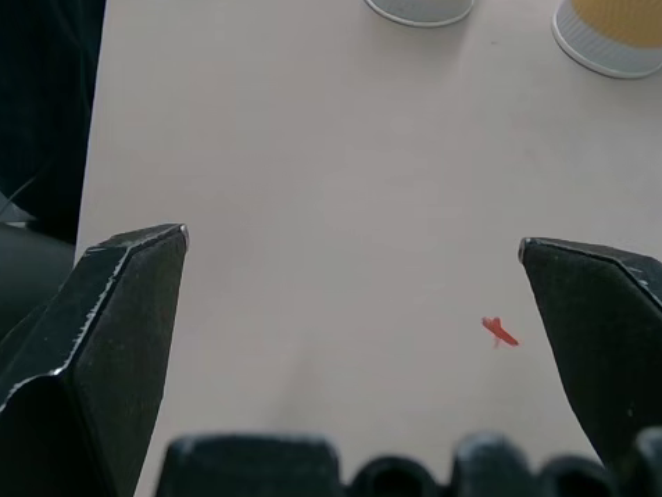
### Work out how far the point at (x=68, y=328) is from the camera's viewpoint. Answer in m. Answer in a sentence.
The distance from the camera to the point at (x=68, y=328) is 0.062 m.

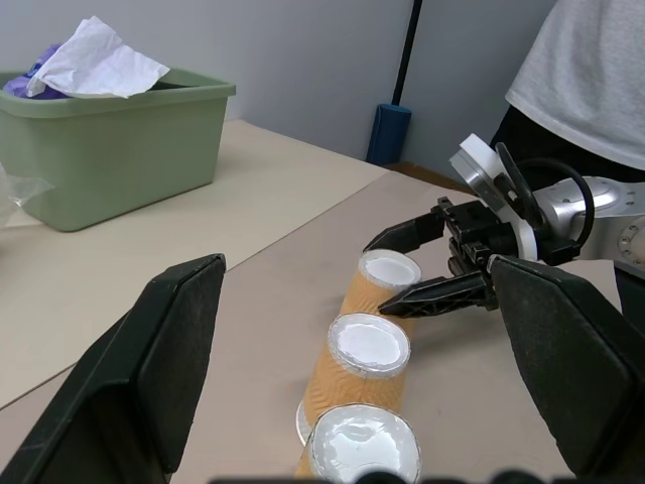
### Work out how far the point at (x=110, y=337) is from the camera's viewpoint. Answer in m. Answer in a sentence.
The distance from the camera to the point at (x=110, y=337) is 0.065 m.

